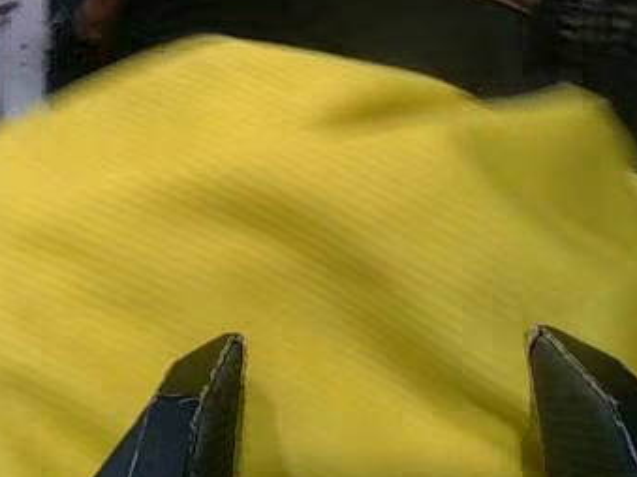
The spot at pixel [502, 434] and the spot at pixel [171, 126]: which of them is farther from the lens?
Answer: I think the spot at pixel [171, 126].
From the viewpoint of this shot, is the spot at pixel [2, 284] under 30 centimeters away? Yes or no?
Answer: Yes.
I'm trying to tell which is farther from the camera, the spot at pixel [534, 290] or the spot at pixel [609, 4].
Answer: The spot at pixel [609, 4] is more distant.
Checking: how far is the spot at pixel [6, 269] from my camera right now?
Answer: Roughly 12.1 centimeters.
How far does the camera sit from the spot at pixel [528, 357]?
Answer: It's 11.2 centimeters away.
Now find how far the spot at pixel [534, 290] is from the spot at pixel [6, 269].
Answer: Around 8.3 centimeters, point to point.
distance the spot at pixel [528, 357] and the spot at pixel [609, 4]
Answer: I get 34.1 centimeters.
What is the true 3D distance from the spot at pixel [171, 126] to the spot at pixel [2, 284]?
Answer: I get 3.9 centimeters.
